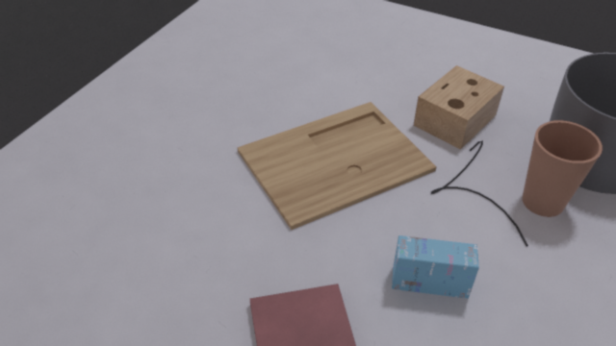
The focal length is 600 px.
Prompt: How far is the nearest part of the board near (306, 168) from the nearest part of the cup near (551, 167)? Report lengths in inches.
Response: 4.2

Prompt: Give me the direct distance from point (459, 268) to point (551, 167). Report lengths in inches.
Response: 6.5

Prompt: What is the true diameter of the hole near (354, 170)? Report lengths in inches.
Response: 0.8

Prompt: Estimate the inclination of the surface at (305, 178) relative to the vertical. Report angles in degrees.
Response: 90

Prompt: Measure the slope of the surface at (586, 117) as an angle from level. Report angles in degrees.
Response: 90

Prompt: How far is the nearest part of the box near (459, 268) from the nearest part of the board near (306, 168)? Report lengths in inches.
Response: 3.9

